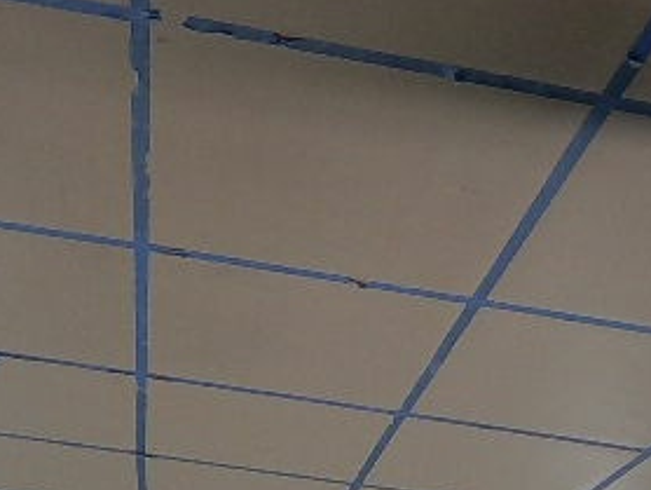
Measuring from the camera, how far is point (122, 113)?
24.32 inches

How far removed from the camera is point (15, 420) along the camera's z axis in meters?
1.108

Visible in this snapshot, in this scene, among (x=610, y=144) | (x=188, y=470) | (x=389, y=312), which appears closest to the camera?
(x=610, y=144)

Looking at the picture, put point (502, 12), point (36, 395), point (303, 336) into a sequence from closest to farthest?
point (502, 12) → point (303, 336) → point (36, 395)

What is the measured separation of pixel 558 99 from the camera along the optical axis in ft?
1.871

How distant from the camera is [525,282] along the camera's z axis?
74.7 cm

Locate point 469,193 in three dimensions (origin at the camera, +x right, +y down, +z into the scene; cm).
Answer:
(8.6, -3.0, 65.6)

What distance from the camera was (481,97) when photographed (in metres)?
0.574

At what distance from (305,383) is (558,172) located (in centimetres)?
38.6

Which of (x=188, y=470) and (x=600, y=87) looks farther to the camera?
(x=188, y=470)

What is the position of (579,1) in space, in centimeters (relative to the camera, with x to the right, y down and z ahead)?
(11.6, -11.0, 50.8)

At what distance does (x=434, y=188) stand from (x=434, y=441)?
45.7cm

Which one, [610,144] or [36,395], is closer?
[610,144]

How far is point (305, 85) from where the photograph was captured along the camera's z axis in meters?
0.581

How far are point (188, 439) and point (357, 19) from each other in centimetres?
67.3

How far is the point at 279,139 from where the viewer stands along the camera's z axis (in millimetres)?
626

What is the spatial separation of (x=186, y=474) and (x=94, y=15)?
0.771m

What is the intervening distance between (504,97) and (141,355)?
1.524ft

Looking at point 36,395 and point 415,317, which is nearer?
point 415,317

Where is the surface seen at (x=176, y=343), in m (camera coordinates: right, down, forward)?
(-0.122, 0.081, 0.893)

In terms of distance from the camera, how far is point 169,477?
1.238 m

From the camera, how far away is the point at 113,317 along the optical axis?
0.862m

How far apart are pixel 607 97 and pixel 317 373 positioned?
433 millimetres
